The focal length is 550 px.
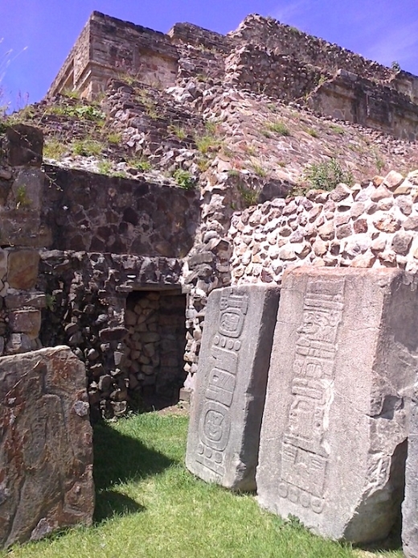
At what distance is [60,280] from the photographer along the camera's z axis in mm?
6789

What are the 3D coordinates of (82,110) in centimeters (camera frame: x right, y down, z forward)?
(-237, -314, 1028)

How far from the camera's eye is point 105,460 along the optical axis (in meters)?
5.04

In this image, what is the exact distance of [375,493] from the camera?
3.21 meters

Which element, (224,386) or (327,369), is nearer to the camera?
(327,369)

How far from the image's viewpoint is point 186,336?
316 inches

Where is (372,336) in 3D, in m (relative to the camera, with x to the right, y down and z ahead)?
(1.01, 0.36, 3.39)

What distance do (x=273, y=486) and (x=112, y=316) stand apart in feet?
12.5

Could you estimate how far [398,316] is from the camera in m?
3.42

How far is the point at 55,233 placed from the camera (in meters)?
7.07

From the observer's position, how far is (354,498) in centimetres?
323

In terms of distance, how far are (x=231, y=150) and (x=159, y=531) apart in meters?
6.49

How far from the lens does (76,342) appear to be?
6785 millimetres

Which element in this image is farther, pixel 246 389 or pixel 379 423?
pixel 246 389

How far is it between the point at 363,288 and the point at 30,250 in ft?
8.16

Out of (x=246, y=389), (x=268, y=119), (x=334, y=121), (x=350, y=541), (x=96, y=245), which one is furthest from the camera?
(x=334, y=121)

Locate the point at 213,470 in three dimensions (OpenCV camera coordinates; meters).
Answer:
(0.03, 1.51, 4.36)

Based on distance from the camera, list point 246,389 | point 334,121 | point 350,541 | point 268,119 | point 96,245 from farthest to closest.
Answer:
1. point 334,121
2. point 268,119
3. point 96,245
4. point 246,389
5. point 350,541

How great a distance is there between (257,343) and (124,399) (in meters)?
3.41

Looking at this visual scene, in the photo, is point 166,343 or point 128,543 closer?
point 128,543

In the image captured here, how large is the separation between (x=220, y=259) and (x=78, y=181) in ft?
7.08

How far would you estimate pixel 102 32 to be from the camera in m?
12.6

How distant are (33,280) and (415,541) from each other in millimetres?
3138
